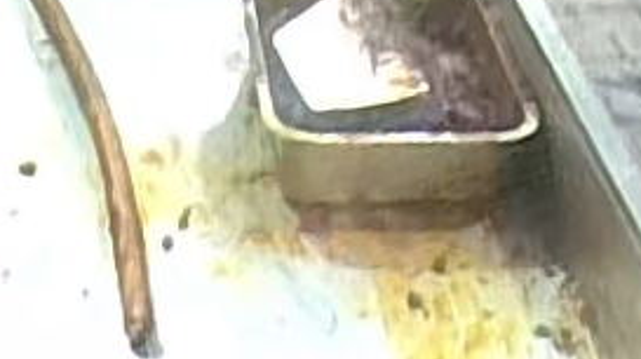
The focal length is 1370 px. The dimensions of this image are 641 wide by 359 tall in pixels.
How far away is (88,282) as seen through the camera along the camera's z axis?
1.320m

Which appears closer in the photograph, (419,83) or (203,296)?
(203,296)

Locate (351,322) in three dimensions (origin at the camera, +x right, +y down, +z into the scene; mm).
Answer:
(29, 138, 1319)

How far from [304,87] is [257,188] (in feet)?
0.397

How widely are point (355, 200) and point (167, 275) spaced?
9.67 inches

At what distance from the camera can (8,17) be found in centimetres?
171.2

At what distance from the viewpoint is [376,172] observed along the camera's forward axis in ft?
4.801

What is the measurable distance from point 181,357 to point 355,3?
0.527 metres

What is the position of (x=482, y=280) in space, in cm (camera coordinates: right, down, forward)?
(16.6, 10.3, 139.9)

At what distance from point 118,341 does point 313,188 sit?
1.006 feet

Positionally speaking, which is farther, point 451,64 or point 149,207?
point 451,64

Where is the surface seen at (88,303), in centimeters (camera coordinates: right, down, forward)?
(-22.0, 11.8, 129.8)

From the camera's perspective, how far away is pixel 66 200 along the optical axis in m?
1.418

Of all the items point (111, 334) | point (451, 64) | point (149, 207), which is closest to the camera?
point (111, 334)

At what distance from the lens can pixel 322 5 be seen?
157.9cm

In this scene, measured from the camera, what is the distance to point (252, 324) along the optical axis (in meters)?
1.297

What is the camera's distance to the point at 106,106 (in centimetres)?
153.5

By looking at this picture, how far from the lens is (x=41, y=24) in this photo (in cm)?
171.4

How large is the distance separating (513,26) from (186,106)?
38.9 cm

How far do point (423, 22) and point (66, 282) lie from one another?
0.632 m

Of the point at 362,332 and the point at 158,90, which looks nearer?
the point at 362,332

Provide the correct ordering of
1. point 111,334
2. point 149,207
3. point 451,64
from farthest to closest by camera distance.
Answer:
point 451,64
point 149,207
point 111,334

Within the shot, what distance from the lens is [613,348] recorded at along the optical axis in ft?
4.262
